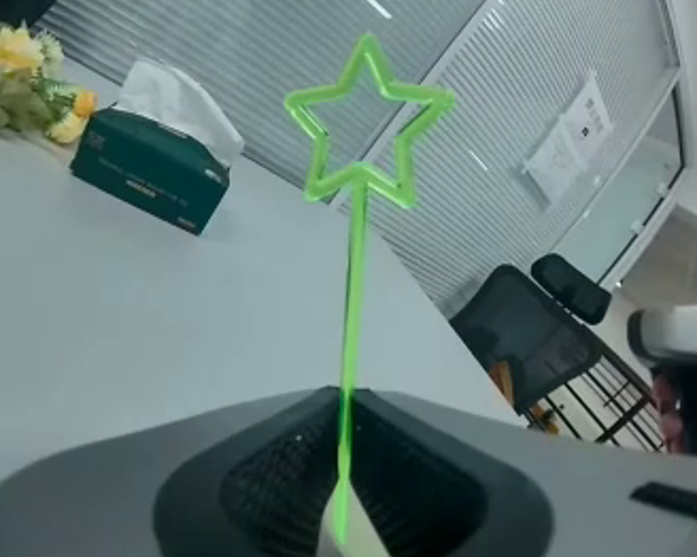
Judging from the image, how far is the thin green star stick at 364,149 from pixel 100,309? A rough figure will do. -> 77 cm
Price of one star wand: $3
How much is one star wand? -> It costs $3.
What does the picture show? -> A gripper holds a green star-shaped wand over a pale table with a tissue box and flowers, with blinds and an office chair in the background.
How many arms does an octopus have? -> An octopus has eight arms.
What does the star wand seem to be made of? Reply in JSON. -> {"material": "plastic"}
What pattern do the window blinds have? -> The blinds have a pattern of narrow parallel stripes formed by their slats.
The thin green star stick at 364,149: how much farther than pixel 202,194? A rough figure will do. -> 51 cm
